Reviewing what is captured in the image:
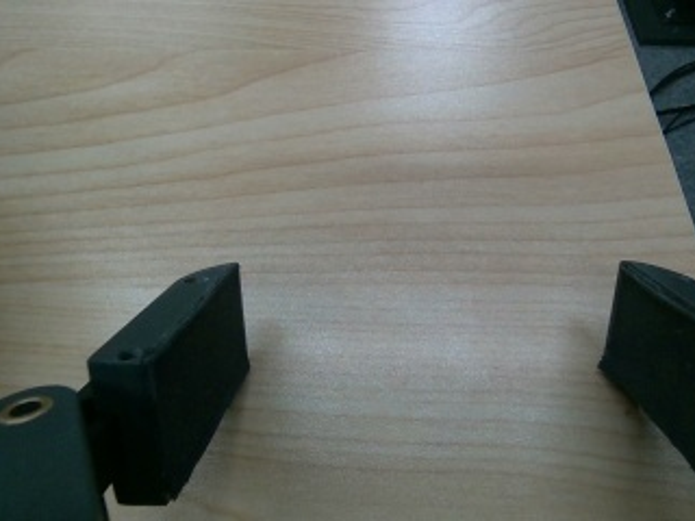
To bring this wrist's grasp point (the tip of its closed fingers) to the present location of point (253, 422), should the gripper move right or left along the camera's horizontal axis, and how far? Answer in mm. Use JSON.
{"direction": "left", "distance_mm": 38}

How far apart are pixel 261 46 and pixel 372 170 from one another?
63 mm

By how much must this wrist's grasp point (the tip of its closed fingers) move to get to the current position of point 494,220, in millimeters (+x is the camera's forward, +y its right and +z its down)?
(6, 19, -19)

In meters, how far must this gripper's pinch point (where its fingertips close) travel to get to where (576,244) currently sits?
0.040

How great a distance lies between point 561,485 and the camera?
87 millimetres

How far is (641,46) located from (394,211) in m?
1.240

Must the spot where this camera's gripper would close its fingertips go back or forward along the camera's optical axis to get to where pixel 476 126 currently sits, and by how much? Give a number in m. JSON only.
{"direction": "forward", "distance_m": 0.021}

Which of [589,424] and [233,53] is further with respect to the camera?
[233,53]

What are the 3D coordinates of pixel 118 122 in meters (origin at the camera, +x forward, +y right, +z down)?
(0.143, -0.067, -0.040)

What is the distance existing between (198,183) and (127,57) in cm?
6.1

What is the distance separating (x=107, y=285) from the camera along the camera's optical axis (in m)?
0.117

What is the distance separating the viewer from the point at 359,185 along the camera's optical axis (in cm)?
12.5

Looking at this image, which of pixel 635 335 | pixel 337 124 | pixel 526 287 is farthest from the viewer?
pixel 337 124

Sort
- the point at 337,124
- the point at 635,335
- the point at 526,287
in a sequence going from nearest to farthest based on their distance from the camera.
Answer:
the point at 635,335, the point at 526,287, the point at 337,124

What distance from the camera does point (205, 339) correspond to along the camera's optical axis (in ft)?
0.242

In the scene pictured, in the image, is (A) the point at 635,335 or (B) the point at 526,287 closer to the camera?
(A) the point at 635,335

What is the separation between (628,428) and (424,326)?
1.83 inches

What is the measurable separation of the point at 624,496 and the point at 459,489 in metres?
0.032

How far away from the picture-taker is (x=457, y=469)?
9.1 centimetres

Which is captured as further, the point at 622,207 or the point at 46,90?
the point at 46,90

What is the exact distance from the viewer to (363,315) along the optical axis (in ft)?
0.354

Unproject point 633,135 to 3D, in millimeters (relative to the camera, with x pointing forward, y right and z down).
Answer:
(126, 81, -35)

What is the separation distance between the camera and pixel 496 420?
9.4 centimetres

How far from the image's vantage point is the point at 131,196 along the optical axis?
0.130m

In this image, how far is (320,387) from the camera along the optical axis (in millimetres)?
101

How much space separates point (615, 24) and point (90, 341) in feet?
0.588

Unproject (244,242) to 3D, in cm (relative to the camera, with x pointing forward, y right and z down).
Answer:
(12.0, -2.5, -0.5)
